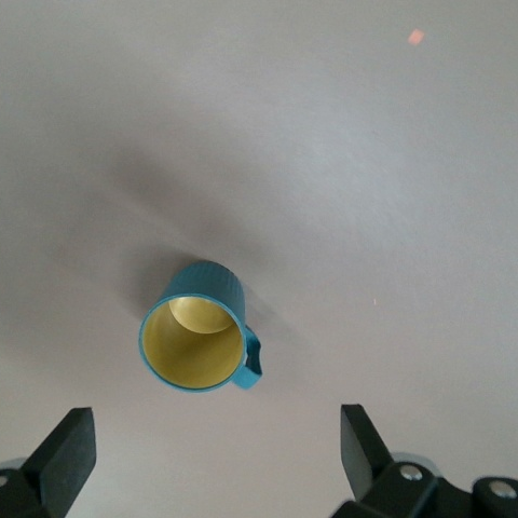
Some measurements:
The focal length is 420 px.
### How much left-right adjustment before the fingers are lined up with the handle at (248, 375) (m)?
0.015 meters to the right.

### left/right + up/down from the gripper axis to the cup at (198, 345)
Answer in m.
0.030 meters to the left and 0.043 meters down.

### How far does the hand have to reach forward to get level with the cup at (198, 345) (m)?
0.213 meters.

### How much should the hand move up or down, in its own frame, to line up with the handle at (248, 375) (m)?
0.051 meters down.

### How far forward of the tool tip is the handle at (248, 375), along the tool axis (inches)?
6.5 inches.

